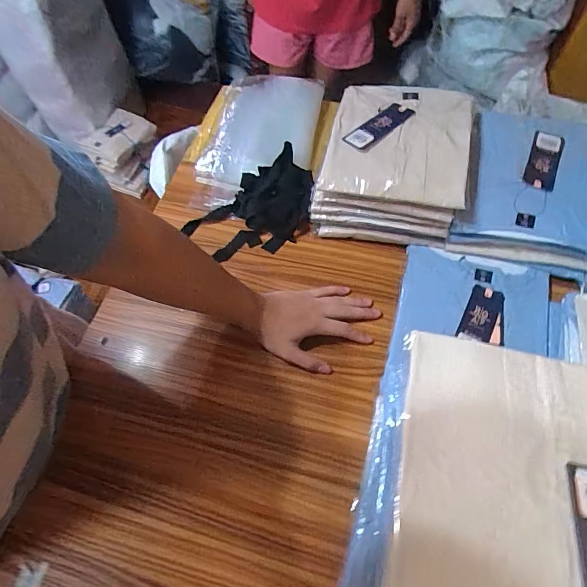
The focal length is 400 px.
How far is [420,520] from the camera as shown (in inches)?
11.96

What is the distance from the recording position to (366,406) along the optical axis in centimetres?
55.2

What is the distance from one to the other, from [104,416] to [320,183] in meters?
0.451

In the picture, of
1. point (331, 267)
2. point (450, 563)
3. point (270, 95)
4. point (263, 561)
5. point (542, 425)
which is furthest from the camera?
point (270, 95)

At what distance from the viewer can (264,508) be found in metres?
0.497

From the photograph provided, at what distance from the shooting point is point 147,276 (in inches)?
17.13

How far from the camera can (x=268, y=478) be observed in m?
0.512

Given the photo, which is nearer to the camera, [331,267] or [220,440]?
[220,440]

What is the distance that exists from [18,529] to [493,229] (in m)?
0.741

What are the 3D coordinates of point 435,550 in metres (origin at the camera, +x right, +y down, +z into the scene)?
(0.103, 0.186, 0.292)

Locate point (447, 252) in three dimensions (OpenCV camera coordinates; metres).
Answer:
(0.243, -0.064, 0.637)

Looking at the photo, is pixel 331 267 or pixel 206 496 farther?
pixel 331 267

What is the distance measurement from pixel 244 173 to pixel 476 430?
1.815 ft

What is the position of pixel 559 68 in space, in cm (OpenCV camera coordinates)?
(84.8, -71.8, 128.2)

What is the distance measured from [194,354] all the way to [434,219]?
1.331 feet

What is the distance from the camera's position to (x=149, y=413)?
558 mm

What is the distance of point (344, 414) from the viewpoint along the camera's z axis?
0.548m

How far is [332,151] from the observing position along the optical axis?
1.991 feet

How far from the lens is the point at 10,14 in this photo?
4.138 feet

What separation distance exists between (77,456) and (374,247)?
0.528m

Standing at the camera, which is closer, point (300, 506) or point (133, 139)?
point (300, 506)

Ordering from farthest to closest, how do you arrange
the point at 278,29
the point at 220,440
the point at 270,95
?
the point at 278,29, the point at 270,95, the point at 220,440

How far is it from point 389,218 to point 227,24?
2.041 m
